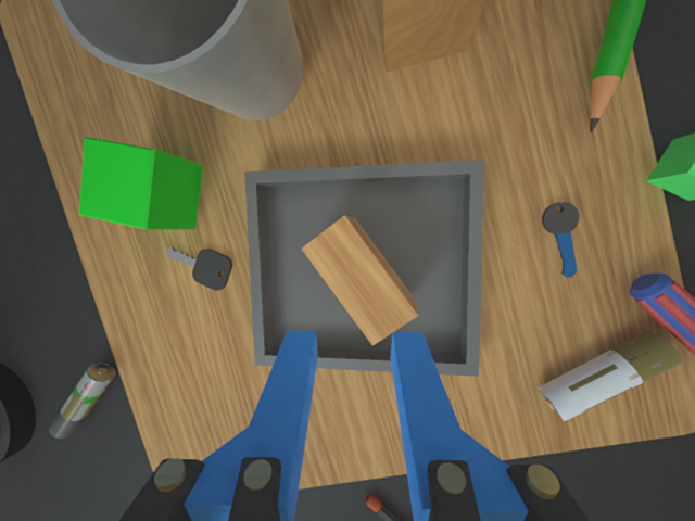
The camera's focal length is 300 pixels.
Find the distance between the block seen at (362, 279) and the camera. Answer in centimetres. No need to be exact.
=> 16 cm
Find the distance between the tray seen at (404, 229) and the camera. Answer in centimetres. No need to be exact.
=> 20 cm
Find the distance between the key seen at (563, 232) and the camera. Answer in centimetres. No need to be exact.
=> 18 cm
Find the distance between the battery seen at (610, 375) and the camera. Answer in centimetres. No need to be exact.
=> 17 cm
